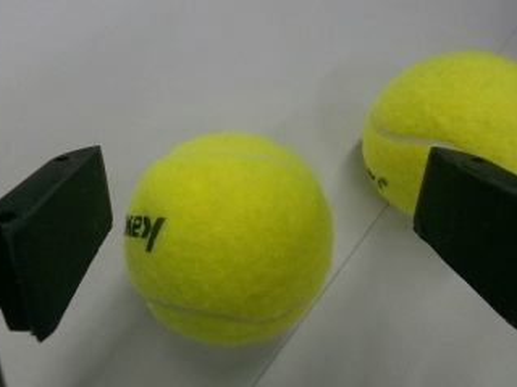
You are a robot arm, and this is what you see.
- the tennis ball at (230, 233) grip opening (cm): 5.8
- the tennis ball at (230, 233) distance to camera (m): 0.084
